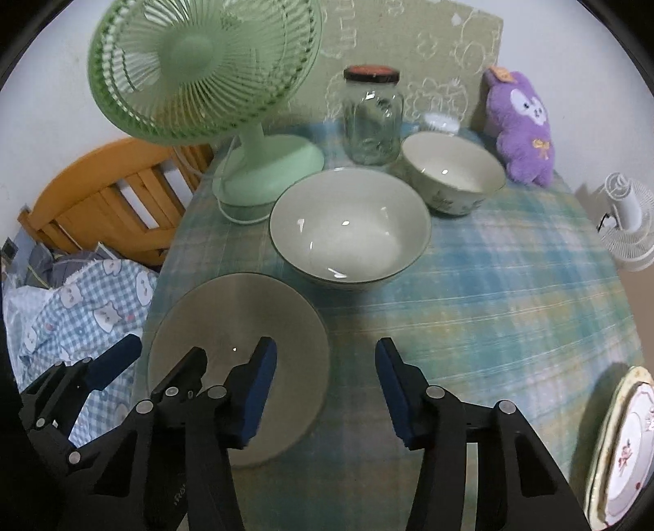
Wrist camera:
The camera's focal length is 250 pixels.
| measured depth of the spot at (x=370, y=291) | 9 inches |
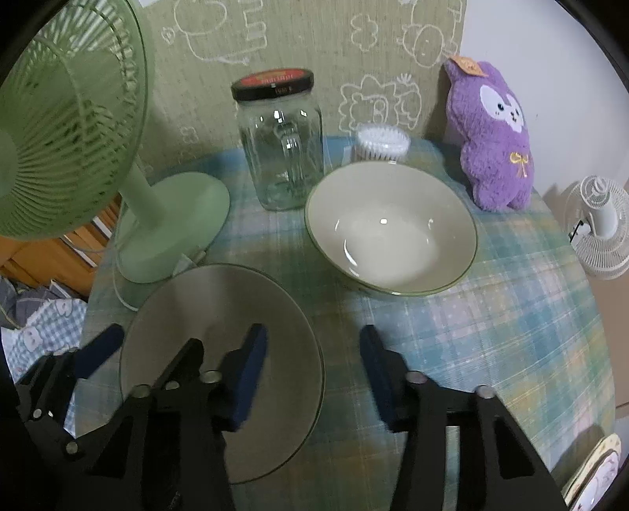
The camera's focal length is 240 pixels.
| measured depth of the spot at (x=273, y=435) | 4 inches |
